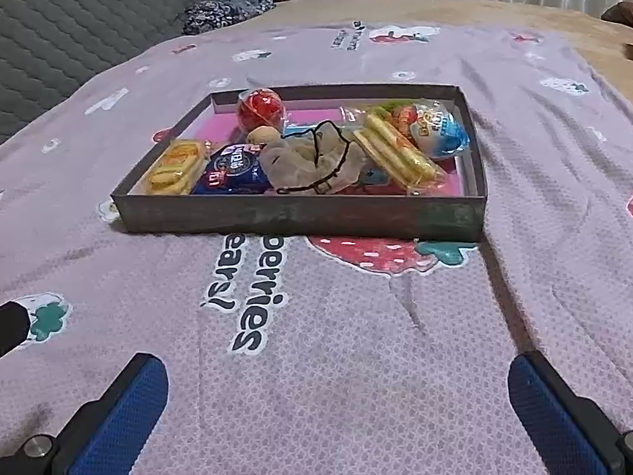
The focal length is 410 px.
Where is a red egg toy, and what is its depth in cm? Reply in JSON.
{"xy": [260, 104], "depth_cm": 39.8}
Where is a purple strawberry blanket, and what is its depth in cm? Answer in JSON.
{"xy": [338, 471], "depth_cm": 15.4}
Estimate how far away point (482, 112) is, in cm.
43.4
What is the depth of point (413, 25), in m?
0.829
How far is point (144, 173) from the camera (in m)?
0.366
